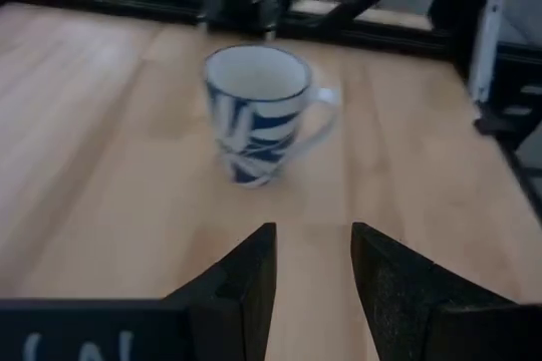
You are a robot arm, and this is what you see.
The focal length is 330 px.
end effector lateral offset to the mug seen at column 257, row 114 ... 3.4 cm left
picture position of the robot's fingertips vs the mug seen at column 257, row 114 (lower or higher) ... lower
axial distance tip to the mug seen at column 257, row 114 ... 14.9 cm
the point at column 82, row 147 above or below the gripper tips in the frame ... above
